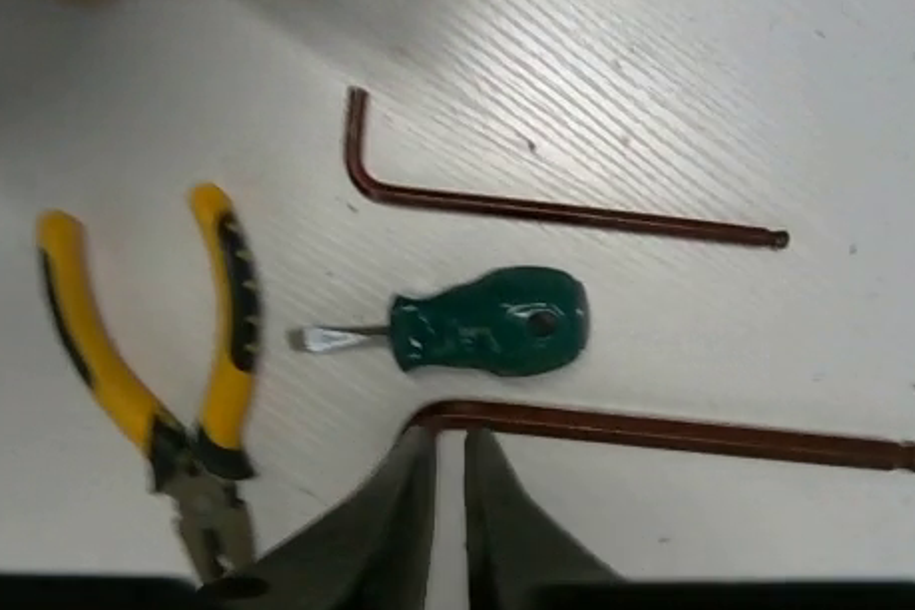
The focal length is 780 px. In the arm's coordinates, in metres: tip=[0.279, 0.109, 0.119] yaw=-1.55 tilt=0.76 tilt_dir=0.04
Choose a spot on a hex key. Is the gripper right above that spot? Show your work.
Hex key: at (682, 435)
Spot straight below the gripper: (468, 372)
Offset right in the picture ≈ 0.072 m
Offset up in the picture ≈ -0.022 m
Picture right, in the arm's axes = (cos(yaw), sin(yaw)) = (cos(-1.55), sin(-1.55)) = (0.021, -1.000)
Picture up, in the arm's axes = (-sin(yaw), cos(yaw)) = (1.000, 0.021)
Move = offset right × picture right + offset up × picture up = 0.072 × (0.021, -1.000) + (-0.022) × (1.000, 0.021) = (-0.020, -0.072) m
Target = tip + move = (0.279, 0.109) + (-0.020, -0.072) = (0.259, 0.037) m
Length of the move = √((-0.020)² + (-0.072)²) = 0.075 m
Lined up (within 0.02 m)? 0.075 ≥ 0.02, so no
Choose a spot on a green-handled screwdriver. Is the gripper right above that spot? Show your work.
Green-handled screwdriver: at (491, 323)
Spot straight below the gripper: (468, 372)
Offset right in the picture ≈ 0.007 m
Offset up in the picture ≈ 0.016 m
Picture right, in the arm's axes = (cos(yaw), sin(yaw)) = (cos(-1.55), sin(-1.55)) = (0.021, -1.000)
Picture up, in the arm's axes = (-sin(yaw), cos(yaw)) = (1.000, 0.021)
Move = offset right × picture right + offset up × picture up = 0.007 × (0.021, -1.000) + 0.016 × (1.000, 0.021) = (0.016, -0.007) m
Target = tip + move = (0.279, 0.109) + (0.016, -0.007) = (0.295, 0.102) m
Length of the move = √(0.016² + (-0.007)²) = 0.017 m
Lined up (within 0.02 m)? 0.017 < 0.02, so yes
